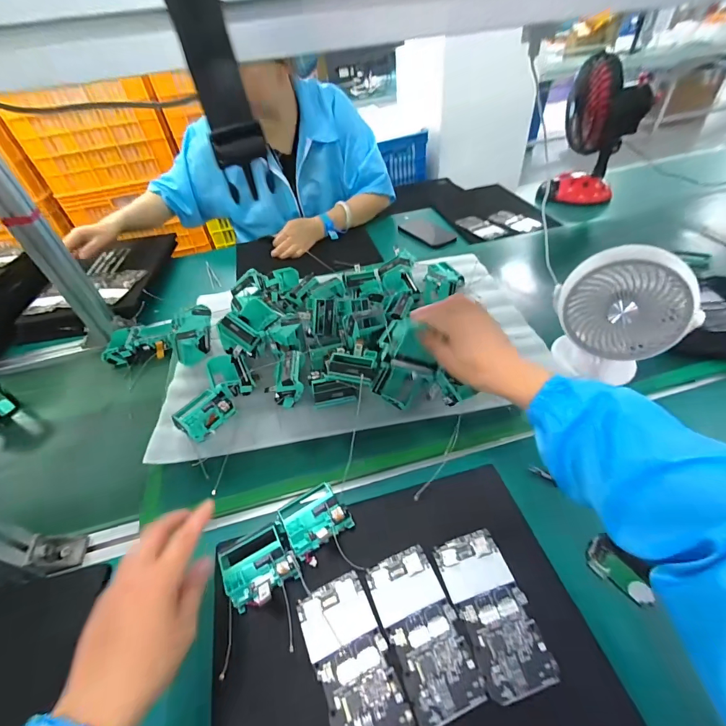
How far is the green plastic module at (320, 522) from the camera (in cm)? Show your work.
Opposite edges: (289, 546), (344, 506)
Real size across the line of sight ≈ 7.7 cm
Size in pixels = √((344 - 289)² + (546 - 506)²) = 68 px
Focal length ≈ 360 px
Distance = focal length · real size / size in pixels = 360 · 7.7 / 68 = 40.8 cm
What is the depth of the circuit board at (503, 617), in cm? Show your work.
Opposite edges: (460, 536), (529, 697)
Real size across the line of sight ≈ 17.0 cm
Size in pixels = √((529 - 460)² + (697 - 536)²) = 175 px
Distance = focal length · real size / size in pixels = 360 · 17.0 / 175 = 35.0 cm
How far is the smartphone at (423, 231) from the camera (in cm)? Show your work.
Opposite edges: (403, 220), (451, 244)
Real size across the line of sight ≈ 14.4 cm
Size in pixels = √((451 - 403)² + (244 - 220)²) = 54 px
Distance = focal length · real size / size in pixels = 360 · 14.4 / 54 = 96.0 cm
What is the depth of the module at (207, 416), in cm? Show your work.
Opposite edges: (177, 428), (228, 389)
Real size across the line of sight ≈ 9.5 cm
Size in pixels = √((228 - 177)² + (428 - 389)²) = 64 px
Distance = focal length · real size / size in pixels = 360 · 9.5 / 64 = 53.4 cm
